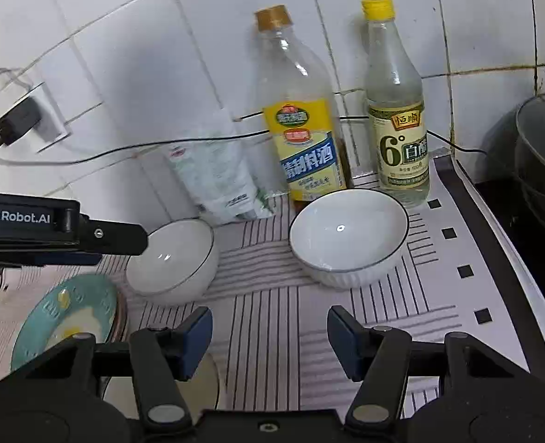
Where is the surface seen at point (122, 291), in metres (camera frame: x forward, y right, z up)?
(0.460, -0.217, -0.100)

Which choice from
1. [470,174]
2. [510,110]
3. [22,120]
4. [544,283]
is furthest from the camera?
[470,174]

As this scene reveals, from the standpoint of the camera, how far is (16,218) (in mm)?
121

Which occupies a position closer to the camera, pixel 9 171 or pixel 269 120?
pixel 269 120

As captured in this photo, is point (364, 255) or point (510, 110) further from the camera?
point (510, 110)

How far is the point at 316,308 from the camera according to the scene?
34.8 centimetres

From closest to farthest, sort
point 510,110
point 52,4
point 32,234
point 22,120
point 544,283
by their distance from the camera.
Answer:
point 32,234
point 544,283
point 52,4
point 22,120
point 510,110

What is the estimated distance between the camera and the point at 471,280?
0.31m

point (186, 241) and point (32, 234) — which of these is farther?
point (186, 241)

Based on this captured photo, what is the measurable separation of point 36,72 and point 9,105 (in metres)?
0.09

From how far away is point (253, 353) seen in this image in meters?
0.33

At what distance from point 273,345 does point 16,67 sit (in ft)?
1.71

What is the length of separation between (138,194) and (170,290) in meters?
0.24

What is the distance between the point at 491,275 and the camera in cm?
30.5

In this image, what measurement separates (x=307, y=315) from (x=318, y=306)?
1.5 centimetres

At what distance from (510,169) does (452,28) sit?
25.9cm

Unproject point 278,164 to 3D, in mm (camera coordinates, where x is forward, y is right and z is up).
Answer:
(488, 9, 82)

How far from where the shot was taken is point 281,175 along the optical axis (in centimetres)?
49.9

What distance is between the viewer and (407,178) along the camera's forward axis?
0.39m

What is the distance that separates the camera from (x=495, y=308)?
27.7 centimetres

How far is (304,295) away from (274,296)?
0.03m

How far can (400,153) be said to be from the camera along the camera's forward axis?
1.202 feet

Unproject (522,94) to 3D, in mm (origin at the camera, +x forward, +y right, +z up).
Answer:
(387, 370, 192)
